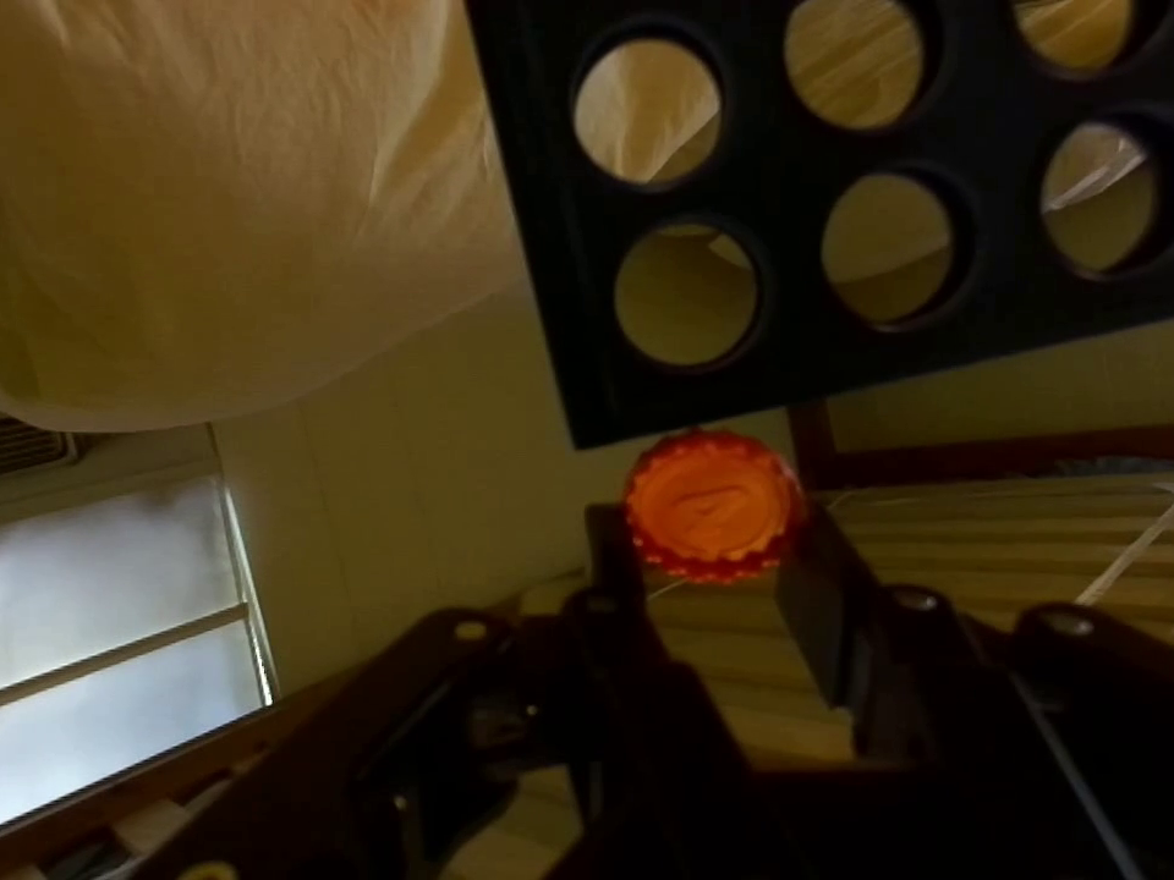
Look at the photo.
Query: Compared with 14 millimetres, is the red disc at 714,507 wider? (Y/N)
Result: Y
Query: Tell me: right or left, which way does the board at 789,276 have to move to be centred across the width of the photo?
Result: left
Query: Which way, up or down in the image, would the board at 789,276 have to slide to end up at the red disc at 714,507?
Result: down
